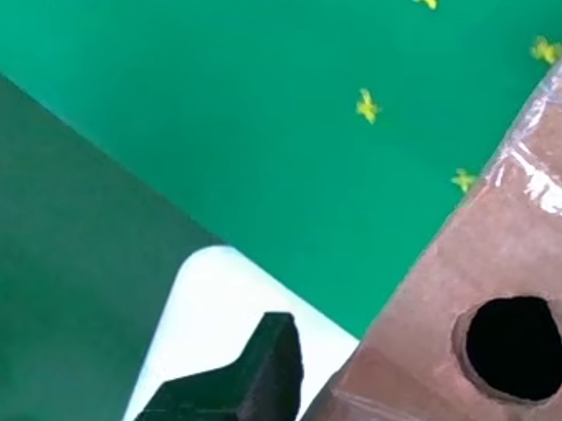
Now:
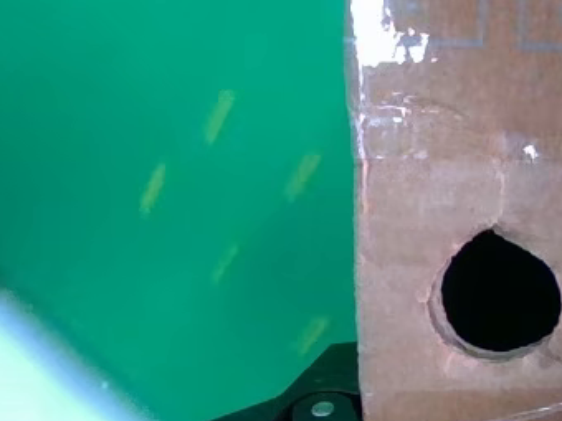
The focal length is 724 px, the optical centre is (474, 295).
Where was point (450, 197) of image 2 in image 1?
moved
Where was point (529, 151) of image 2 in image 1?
moved
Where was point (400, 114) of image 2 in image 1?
moved
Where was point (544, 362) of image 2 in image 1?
moved
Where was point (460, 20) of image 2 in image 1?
moved
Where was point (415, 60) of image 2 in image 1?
moved
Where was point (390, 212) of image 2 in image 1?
moved
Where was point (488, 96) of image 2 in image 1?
moved
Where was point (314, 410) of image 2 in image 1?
on the gripper
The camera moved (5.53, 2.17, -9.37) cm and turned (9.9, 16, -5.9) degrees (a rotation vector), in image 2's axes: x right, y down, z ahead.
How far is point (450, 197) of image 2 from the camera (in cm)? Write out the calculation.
Match in image 1: it moved, so can't triangulate
Depth ≈ 10.1 cm
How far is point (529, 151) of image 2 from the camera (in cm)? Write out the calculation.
Match in image 1: it moved, so can't triangulate
Depth ≈ 9.8 cm
